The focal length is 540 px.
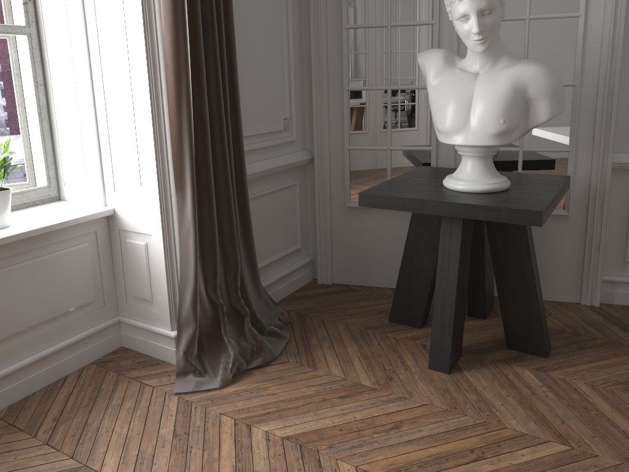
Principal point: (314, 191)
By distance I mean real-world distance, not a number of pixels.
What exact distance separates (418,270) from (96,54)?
5.80 feet

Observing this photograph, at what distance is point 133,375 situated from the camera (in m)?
2.36

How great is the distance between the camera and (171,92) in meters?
2.17

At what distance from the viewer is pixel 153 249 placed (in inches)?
93.9

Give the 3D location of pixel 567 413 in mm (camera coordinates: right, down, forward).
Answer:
(938, 824, 2016)

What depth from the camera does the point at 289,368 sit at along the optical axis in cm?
238

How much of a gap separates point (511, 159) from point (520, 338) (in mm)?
952

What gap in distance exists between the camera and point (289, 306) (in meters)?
3.01

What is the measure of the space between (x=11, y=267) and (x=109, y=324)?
56cm

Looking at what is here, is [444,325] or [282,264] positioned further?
[282,264]

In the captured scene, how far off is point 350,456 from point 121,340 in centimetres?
133

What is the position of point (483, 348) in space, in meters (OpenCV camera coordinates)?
(0.78, 0.72, 2.51)

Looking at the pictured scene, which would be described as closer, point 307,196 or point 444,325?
point 444,325

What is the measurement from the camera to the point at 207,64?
2312 mm

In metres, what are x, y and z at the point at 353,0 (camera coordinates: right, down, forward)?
(0.21, -1.03, 2.94)

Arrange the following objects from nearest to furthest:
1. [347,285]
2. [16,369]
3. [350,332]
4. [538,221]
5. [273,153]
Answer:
[538,221]
[16,369]
[350,332]
[273,153]
[347,285]

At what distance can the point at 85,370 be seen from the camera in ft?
7.91

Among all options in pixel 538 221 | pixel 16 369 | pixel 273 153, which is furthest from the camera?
pixel 273 153

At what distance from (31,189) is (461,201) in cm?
192

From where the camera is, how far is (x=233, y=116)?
248 cm

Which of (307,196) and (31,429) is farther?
(307,196)

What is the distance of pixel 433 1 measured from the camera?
282 cm

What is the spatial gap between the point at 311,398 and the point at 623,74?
2.17m
